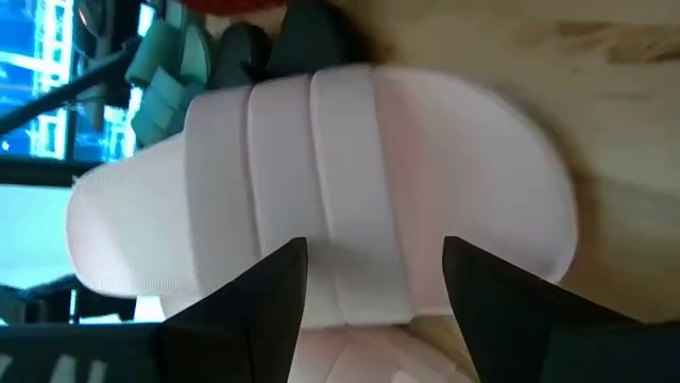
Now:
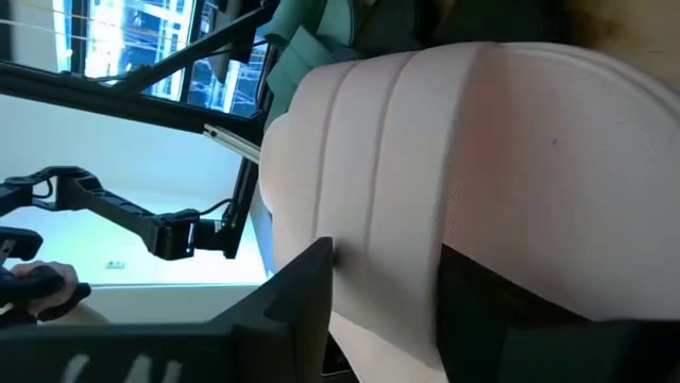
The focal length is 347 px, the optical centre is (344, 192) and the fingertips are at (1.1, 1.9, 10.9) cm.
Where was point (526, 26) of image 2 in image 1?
[328, 52]
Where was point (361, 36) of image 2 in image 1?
[215, 73]
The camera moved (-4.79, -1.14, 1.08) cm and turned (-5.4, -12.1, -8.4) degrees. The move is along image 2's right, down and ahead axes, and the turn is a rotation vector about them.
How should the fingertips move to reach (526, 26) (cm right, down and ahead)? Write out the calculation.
In image 1: (328, 52)
Lens distortion: small
With the camera's turn undone = (328, 52) rotated by (5.4, 12.1, 8.4) degrees = (427, 14)
Shift in x = 427 - 526 = -99 px
Pixels from centre = 427 - 344 = 83 px
Depth = (focal length * move right - pixels from centre * move ahead) / shift = (347 * (-4.79) - 83 * 1.08) / (-99) = (-1662.13 - 89.64) / (-99) = -1751.77 / (-99) = 17.7 cm
Right of the camera ~ 9.4 cm
Down from the camera ~ -8.6 cm
From the fingertips = (right, down, depth) - fingertips = (9.4, -8.6, 17.7) - (1.1, 1.9, 10.9) = (8.3, -10.5, 6.8) cm
Is that point where the fingertips would close? no
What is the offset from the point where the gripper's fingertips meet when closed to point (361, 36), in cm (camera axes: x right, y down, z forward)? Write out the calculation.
In image 1: (215, 73)
Lens distortion: small
With the camera's turn undone = (215, 73) rotated by (5.4, 12.1, 8.4) degrees = (310, 30)
Shift in x = 310 - 361 = -51 px
Pixels from centre = 310 - 344 = -34 px
Depth = (focal length * move right - pixels from centre * move ahead) / shift = (347 * (-4.79) - (-34) * 1.08) / (-51) = (-1662.13 - (-36.72)) / (-51) = -1625.41 / (-51) = 31.9 cm
Right of the camera = (x - centre x) * depth / focal length = (361 - 344) * 31.9 / 347 = 1.6 cm
Down from the camera = (y - centre y) * depth / focal length = (36 - 192) * 31.9 / 347 = -14.3 cm
From the fingertips = (right, down, depth) - fingertips = (1.6, -14.3, 31.9) - (1.1, 1.9, 10.9) = (0.5, -16.2, 21.0) cm
Is that point where the fingertips would close? no
